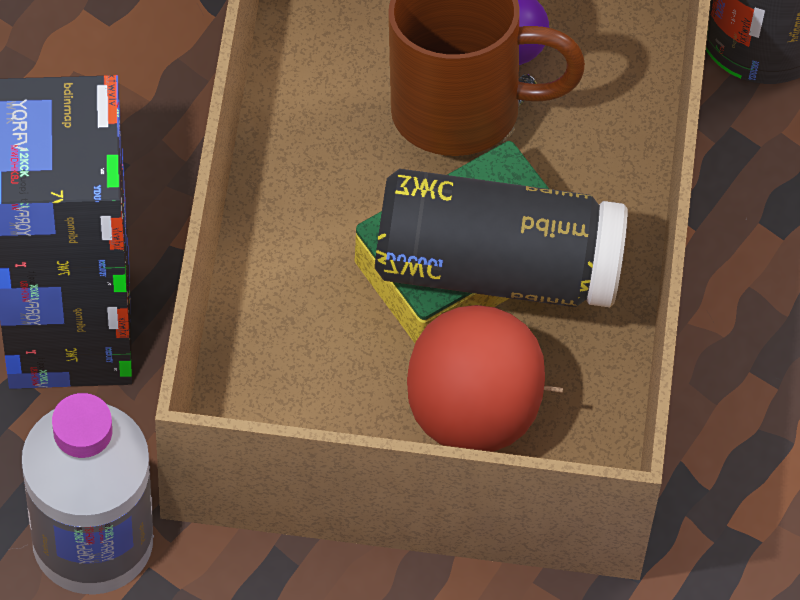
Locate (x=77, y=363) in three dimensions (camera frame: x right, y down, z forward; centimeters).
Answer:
(-17.5, 3.4, 201.2)

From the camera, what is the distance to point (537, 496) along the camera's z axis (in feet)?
6.294

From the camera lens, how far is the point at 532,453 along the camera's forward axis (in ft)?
6.639

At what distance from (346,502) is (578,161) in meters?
0.276

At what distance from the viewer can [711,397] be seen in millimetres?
2047

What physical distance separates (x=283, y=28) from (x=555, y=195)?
9.39 inches

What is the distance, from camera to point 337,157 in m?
2.108

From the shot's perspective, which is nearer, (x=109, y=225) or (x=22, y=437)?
(x=109, y=225)

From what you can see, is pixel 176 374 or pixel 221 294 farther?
pixel 221 294

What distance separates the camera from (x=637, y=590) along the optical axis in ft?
6.530

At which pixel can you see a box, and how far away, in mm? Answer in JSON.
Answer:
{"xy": [63, 233], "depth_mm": 1885}

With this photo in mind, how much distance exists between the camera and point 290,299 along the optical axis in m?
2.064

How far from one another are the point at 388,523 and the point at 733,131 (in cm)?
33.2

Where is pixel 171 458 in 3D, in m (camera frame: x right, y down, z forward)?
(-0.119, 0.083, 1.933)

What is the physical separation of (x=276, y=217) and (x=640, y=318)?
0.696 feet

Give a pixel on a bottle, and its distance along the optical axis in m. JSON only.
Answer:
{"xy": [88, 495], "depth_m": 1.885}

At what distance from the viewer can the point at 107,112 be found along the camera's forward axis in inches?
74.08

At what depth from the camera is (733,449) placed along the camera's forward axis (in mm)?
2032
